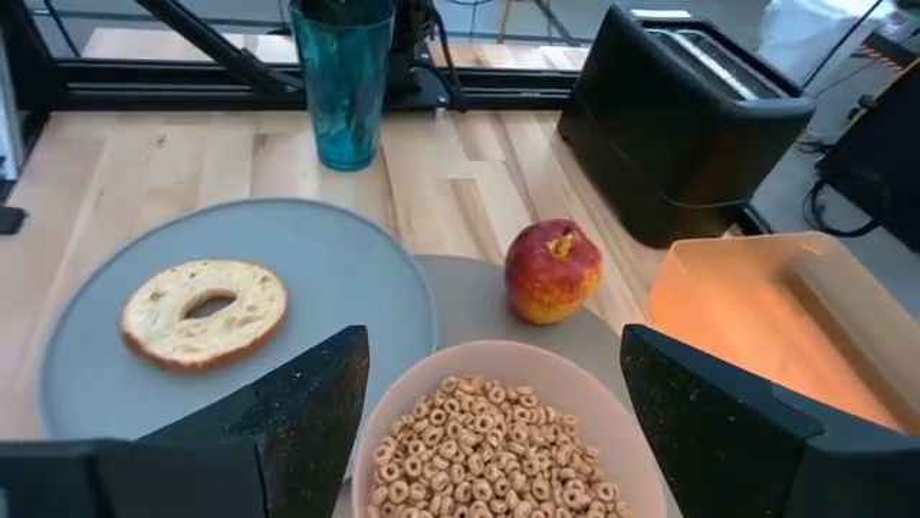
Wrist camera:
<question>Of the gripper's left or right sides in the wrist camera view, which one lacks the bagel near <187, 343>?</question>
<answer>Right.</answer>
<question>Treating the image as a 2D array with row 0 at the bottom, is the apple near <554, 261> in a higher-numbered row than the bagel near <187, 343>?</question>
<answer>Yes.</answer>
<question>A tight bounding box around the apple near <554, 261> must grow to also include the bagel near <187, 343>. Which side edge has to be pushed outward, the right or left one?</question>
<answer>Left.</answer>
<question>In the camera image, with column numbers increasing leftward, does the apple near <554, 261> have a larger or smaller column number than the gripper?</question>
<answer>Smaller.</answer>
